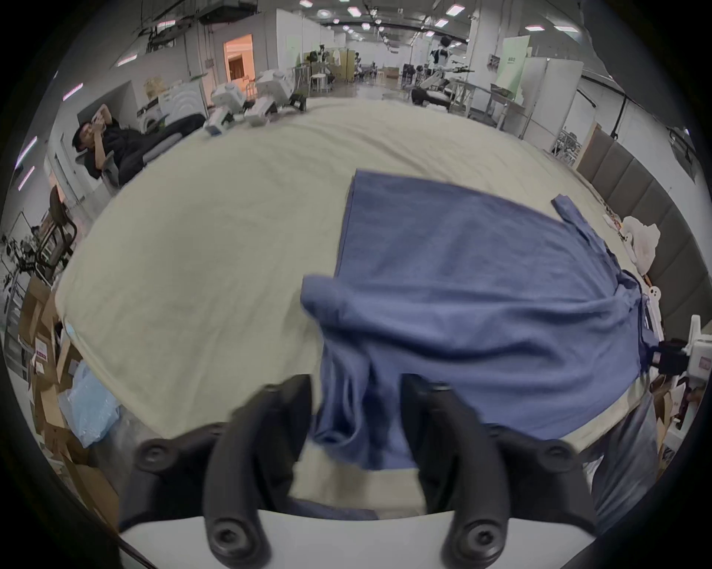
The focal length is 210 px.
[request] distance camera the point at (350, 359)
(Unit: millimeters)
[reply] 139 millimeters.
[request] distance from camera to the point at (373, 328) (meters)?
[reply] 0.151 meters, roughly.
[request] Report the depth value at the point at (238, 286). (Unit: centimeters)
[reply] 17.3 centimeters, roughly.
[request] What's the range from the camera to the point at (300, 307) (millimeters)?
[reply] Around 166 millimeters.
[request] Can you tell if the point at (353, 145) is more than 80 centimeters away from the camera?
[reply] no
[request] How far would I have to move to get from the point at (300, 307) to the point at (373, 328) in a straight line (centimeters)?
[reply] Just about 6.1 centimeters.
